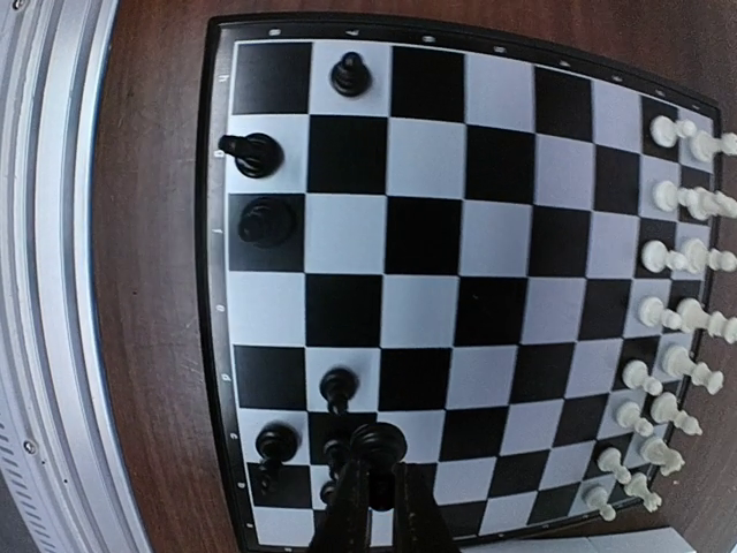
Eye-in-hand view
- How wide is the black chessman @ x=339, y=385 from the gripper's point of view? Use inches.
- 0.6 inches
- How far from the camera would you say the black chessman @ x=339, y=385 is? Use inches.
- 6.2 inches
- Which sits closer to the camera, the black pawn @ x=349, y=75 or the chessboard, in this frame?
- the black pawn
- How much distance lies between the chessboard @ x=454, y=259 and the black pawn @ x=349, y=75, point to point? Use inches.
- 3.3 inches
